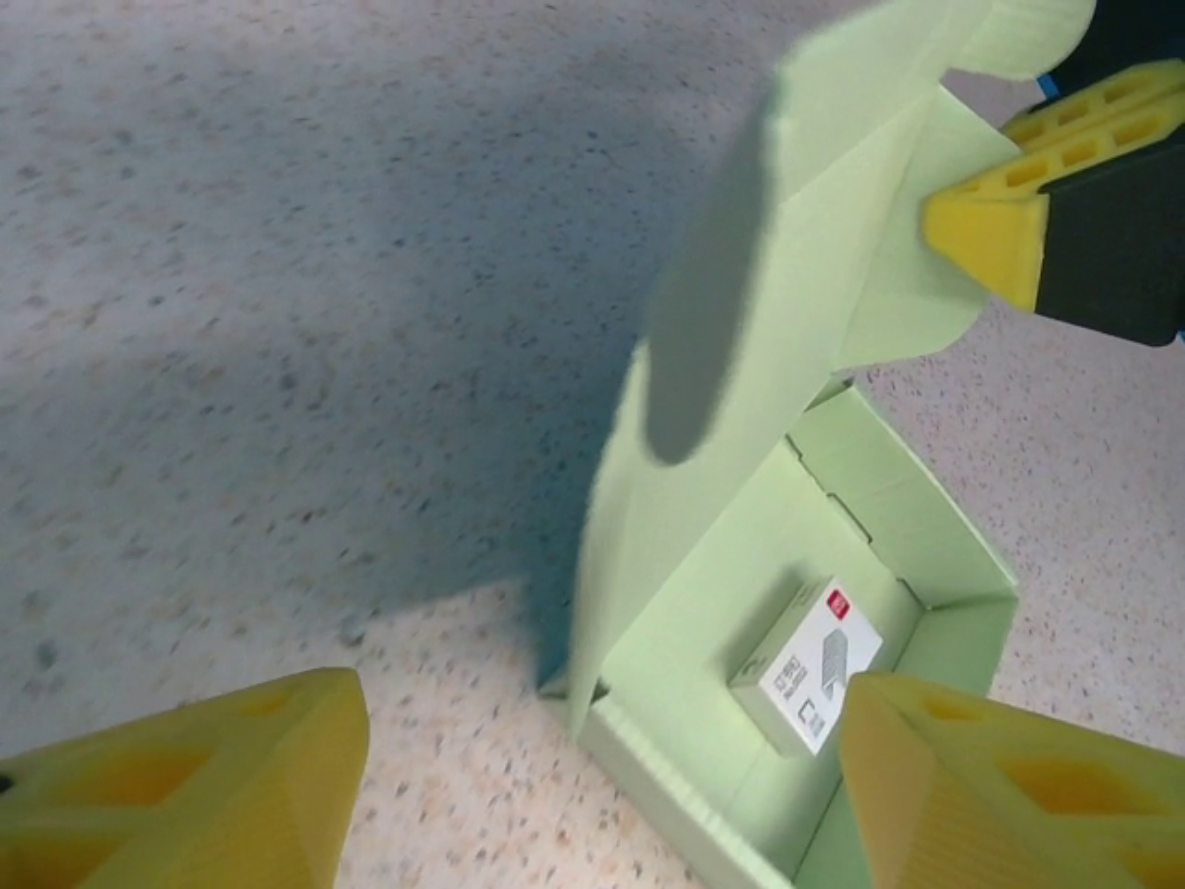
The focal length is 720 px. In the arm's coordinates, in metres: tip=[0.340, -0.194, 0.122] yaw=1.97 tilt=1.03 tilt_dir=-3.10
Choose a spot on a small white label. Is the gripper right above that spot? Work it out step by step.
Small white label: at (815, 663)
Going straight down, the gripper lands at: (384, 749)
Gap right in the picture ≈ 0.133 m
Gap up in the picture ≈ 0.029 m
Picture right, in the arm's axes = (cos(yaw), sin(yaw)) = (cos(1.97), sin(1.97)) = (-0.389, 0.921)
Picture up, in the arm's axes = (-sin(yaw), cos(yaw)) = (-0.921, -0.389)
Move = gap right × picture right + gap up × picture up = 0.133 × (-0.389, 0.921) + 0.029 × (-0.921, -0.389) = (-0.078, 0.111) m
Target = tip + move = (0.340, -0.194) + (-0.078, 0.111) = (0.262, -0.083) m
Distance to move = √((-0.078)² + 0.111²) = 0.136 m
Lined up (within 0.02 m)? 0.136 ≥ 0.02, so no
